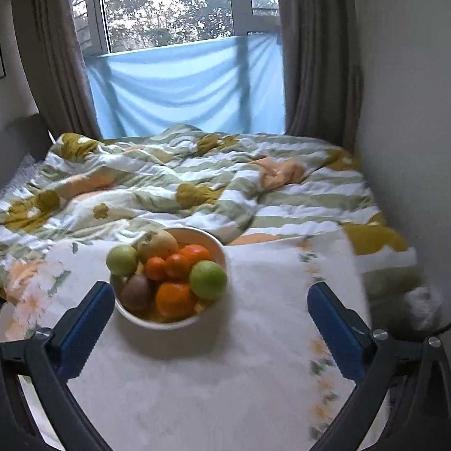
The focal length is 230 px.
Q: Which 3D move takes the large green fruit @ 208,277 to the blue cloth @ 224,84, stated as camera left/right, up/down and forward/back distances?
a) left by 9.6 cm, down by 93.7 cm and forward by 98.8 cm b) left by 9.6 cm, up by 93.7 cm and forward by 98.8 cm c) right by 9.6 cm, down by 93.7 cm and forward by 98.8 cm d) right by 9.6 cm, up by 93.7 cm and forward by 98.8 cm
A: d) right by 9.6 cm, up by 93.7 cm and forward by 98.8 cm
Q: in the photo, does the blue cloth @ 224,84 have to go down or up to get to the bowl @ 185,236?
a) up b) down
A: b) down
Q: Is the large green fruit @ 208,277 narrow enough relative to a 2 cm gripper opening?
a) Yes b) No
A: b) No
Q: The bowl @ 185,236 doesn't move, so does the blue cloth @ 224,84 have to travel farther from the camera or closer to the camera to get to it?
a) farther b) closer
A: b) closer
